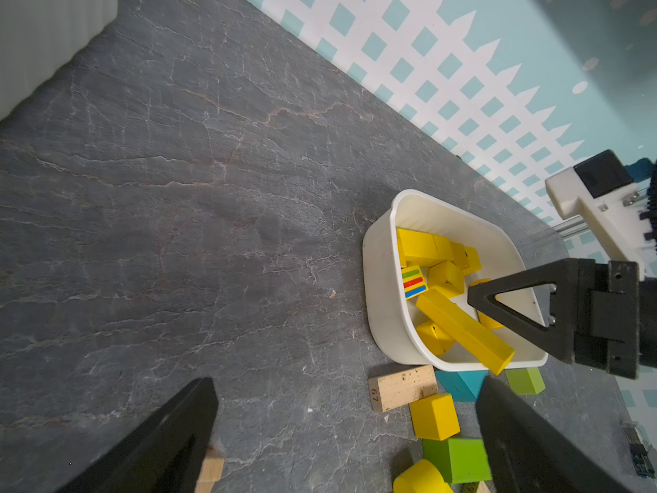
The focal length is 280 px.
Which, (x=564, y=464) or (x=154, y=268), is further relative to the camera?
(x=154, y=268)

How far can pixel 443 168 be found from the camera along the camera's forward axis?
1.574ft

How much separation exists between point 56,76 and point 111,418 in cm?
21.9

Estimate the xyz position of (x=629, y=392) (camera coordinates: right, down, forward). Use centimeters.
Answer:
(65.5, 29.6, 56.7)

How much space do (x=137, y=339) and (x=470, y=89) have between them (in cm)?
56.2

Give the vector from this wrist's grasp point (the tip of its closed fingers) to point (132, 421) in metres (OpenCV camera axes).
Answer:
(-0.113, 0.042, 0.064)

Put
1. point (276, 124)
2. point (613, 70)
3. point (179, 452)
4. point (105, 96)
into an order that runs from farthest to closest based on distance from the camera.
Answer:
point (613, 70)
point (276, 124)
point (105, 96)
point (179, 452)

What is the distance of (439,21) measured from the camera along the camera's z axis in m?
0.389

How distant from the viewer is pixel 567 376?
0.447 meters

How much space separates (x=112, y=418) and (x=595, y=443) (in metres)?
0.631

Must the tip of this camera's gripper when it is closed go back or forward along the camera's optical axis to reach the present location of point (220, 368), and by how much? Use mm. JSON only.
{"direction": "forward", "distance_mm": 95}

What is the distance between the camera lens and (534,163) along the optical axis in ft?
1.912

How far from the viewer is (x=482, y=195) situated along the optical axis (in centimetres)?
52.9

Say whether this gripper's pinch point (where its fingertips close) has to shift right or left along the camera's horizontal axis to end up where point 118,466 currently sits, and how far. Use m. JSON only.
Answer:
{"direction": "left", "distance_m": 0.051}

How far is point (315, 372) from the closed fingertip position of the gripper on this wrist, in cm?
13.6

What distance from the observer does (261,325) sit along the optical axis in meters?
0.216

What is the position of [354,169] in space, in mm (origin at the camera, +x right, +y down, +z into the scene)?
(34, -91, 345)

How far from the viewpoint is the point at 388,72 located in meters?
0.453

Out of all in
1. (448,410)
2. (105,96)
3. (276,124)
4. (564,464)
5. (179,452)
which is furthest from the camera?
(276,124)

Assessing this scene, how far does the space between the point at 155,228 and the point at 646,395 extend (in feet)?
2.998

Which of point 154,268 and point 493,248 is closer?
point 154,268

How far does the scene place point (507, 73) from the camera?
43.7 cm

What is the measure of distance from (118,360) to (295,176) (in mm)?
199

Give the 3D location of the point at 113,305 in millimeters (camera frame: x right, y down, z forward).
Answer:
(-129, 33, 174)

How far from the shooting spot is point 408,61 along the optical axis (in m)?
0.435

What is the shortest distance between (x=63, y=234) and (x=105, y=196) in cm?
3.3

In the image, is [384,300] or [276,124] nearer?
[384,300]
